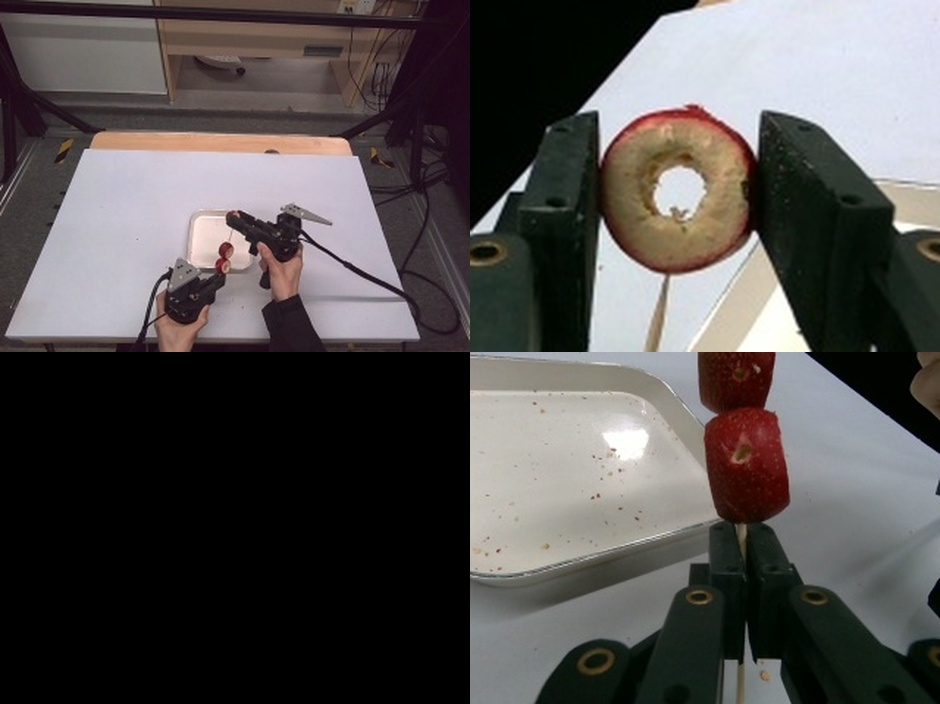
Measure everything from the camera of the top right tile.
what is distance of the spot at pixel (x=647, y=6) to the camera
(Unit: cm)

approx. 154.4 cm

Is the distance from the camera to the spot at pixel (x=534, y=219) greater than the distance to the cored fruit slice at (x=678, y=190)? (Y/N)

N

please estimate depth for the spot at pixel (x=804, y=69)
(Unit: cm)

approx. 38.1 cm

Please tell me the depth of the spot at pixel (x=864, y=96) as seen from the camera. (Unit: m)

approx. 0.327 m

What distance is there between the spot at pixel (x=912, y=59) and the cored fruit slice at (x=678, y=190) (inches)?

approx. 6.1 in

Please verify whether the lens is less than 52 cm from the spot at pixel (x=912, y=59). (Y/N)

Y

